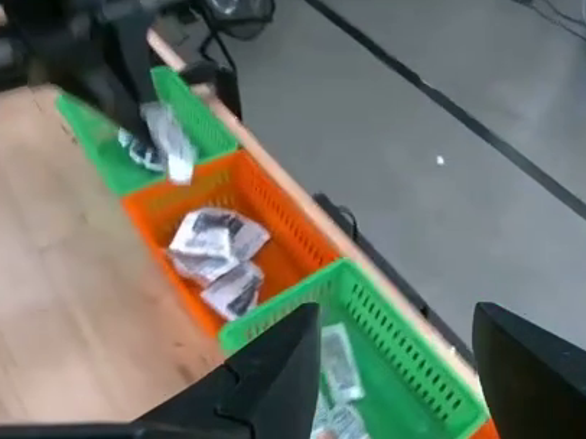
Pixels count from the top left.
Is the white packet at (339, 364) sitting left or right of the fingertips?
Left.
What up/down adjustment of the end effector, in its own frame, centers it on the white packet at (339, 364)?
Down by 15.9 cm.
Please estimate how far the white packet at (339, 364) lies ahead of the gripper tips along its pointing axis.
20.5 cm.
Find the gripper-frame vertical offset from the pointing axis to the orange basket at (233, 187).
Down by 5.1 cm.
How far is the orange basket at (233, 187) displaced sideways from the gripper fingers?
Left by 12.9 cm.
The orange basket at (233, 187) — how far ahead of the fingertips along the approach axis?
33.0 cm.
